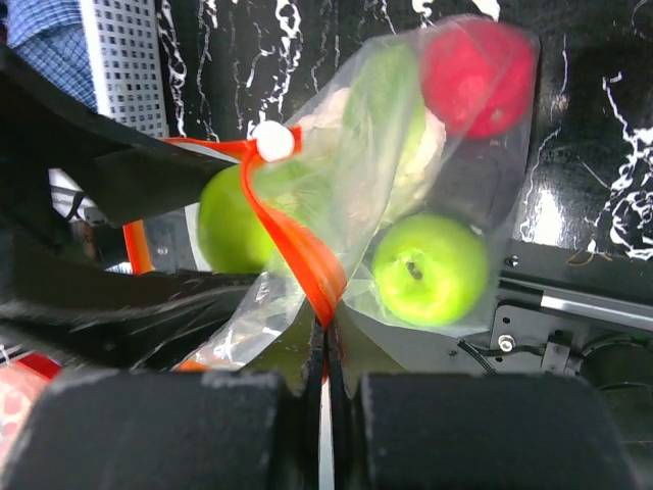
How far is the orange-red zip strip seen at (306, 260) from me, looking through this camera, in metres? It's 0.126 m away.
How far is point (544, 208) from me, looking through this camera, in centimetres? The camera is 30.7 cm from point (544, 208).
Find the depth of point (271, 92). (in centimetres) About 39.5 cm.
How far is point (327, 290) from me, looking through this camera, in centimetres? About 12.5 cm.
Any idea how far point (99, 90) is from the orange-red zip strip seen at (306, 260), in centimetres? I get 34.9 cm.
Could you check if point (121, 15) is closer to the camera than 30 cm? no
